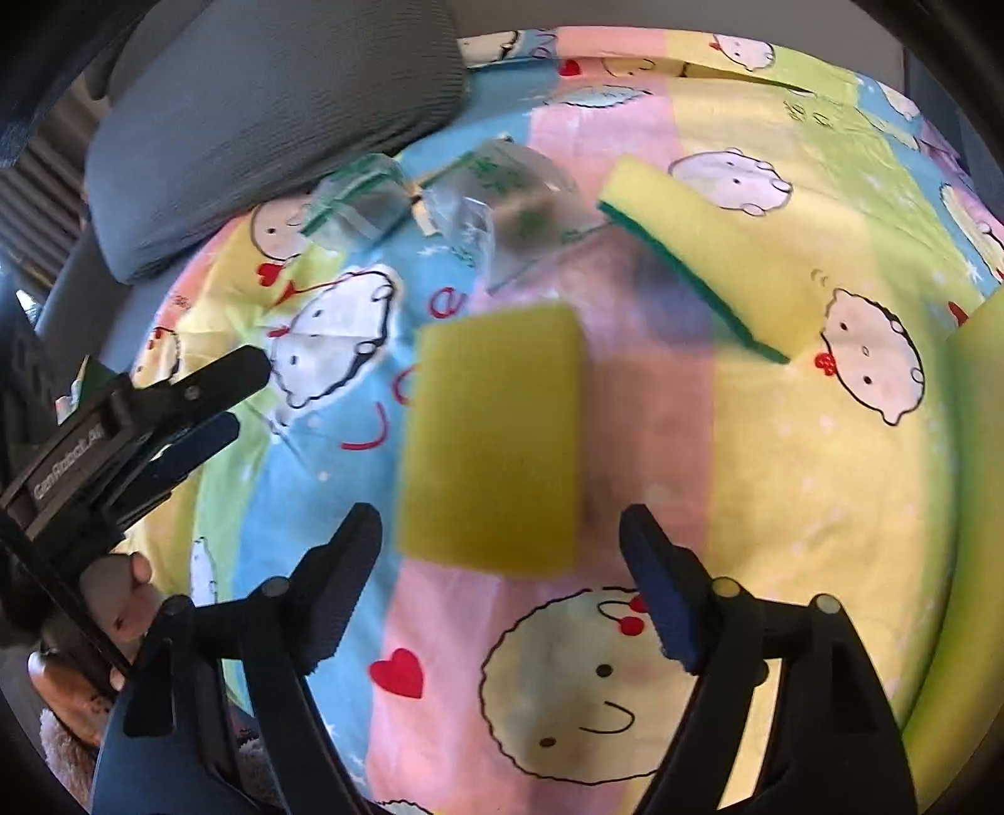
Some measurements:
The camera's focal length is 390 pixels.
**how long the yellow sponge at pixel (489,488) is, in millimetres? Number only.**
93

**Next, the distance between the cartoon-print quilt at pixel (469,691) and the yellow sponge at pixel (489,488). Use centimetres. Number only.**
8.7

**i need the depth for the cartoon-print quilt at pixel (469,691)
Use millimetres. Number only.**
123

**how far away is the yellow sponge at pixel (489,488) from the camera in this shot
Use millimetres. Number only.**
123

